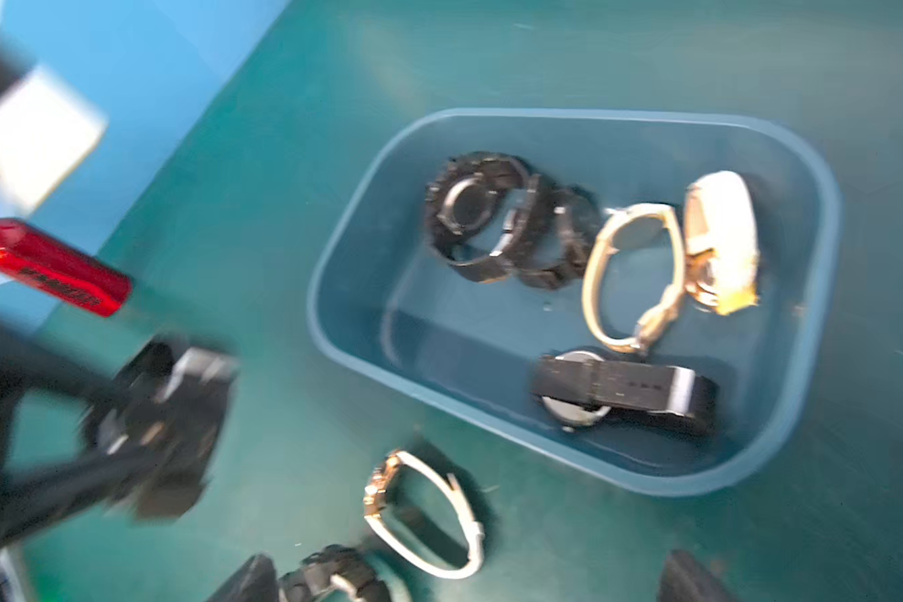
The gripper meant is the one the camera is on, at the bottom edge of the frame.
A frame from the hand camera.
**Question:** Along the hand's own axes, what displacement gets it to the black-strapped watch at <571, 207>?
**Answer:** 0.064m right, 0.034m up and 0.195m forward from the fingertips.

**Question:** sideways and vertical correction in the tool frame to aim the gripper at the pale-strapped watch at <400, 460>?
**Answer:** In the end effector's frame, pointing the fingers straight at the pale-strapped watch at <400, 460> calls for a shift of 0.033m left and 0.088m down.

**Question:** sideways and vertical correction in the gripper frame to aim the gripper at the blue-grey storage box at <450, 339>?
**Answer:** To center the blue-grey storage box at <450, 339> on the tool axis, the gripper moves 0.005m left and 0.045m down.

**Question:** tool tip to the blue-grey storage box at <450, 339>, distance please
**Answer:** Close to 0.205m.

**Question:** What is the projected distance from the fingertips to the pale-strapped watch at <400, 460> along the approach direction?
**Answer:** 0.141m from the fingertips.

